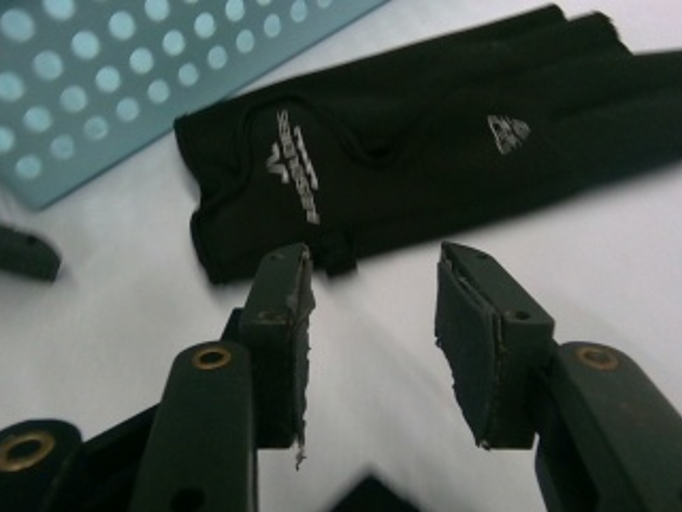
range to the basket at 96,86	183 mm.
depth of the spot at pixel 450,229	166 mm.
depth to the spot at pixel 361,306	161 mm.
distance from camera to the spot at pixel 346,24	243 mm.
